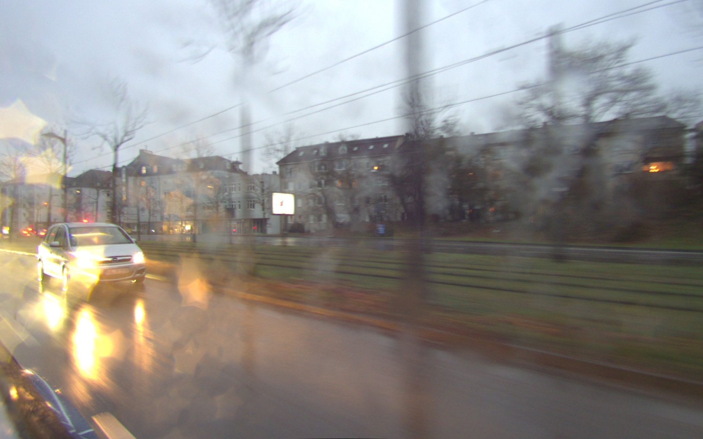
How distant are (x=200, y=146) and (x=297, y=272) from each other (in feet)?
78.4

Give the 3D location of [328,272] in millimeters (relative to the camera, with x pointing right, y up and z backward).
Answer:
(-491, -1520, -10524)

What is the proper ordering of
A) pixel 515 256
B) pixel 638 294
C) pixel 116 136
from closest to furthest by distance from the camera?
pixel 638 294 < pixel 515 256 < pixel 116 136

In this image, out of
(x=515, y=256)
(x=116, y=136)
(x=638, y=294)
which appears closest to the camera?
(x=638, y=294)

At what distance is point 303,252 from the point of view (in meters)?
18.9

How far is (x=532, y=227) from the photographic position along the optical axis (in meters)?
27.8

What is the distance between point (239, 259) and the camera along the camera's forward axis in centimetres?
1560

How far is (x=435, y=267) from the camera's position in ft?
37.5

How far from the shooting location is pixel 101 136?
15684 millimetres

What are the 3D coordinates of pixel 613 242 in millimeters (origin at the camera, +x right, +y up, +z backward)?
(15405, -1351, -21087)

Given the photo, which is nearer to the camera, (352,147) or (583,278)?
(583,278)

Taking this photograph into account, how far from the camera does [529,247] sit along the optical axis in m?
21.6

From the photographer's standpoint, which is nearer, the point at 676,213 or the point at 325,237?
the point at 676,213

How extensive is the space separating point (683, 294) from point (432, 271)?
5298 mm

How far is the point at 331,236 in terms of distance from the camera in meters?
40.6

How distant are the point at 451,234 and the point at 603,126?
13455mm

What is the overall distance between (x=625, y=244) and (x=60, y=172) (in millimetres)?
33539

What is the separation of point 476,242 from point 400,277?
18.3 meters

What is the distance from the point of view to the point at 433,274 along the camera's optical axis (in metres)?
9.78

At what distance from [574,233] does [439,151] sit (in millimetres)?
16507

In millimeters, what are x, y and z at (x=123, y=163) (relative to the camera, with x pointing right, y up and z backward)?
(-42041, 10128, -69178)

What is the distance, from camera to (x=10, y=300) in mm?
7502
